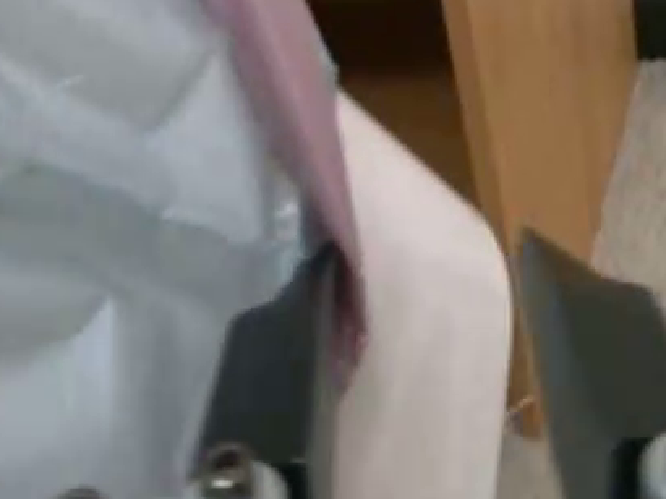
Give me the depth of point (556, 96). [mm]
roughly 492 mm
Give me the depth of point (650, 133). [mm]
roughly 611 mm
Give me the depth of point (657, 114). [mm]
roughly 623 mm
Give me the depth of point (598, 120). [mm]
roughly 573 mm
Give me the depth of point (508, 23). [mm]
roughly 420 mm
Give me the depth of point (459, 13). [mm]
roughly 379 mm
